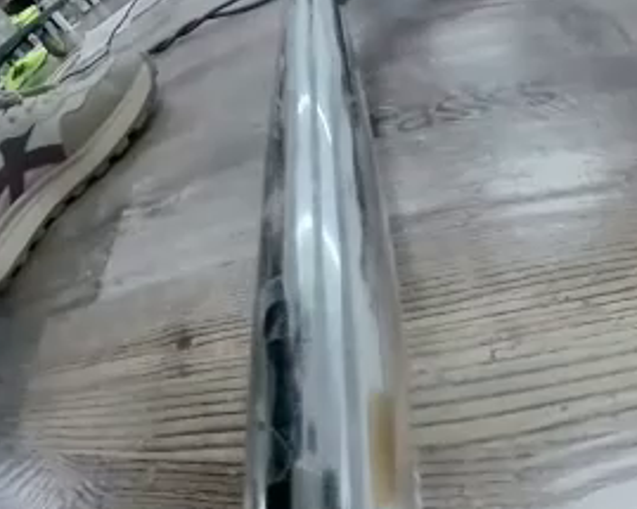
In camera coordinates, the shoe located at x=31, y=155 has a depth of 25.6cm.
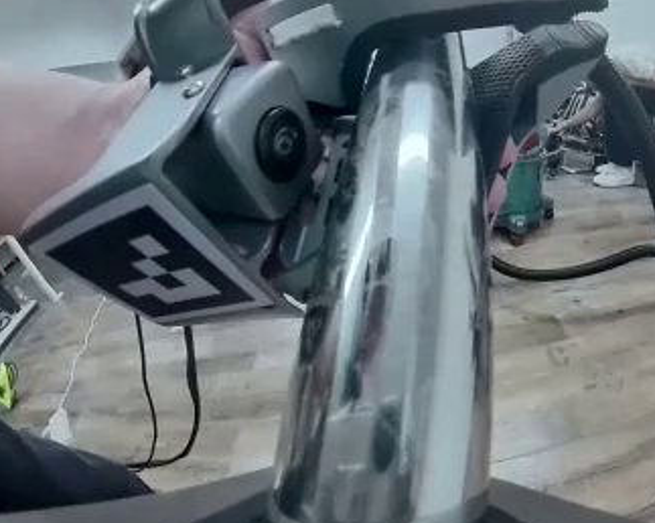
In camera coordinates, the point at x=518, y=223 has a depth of 112.2cm.
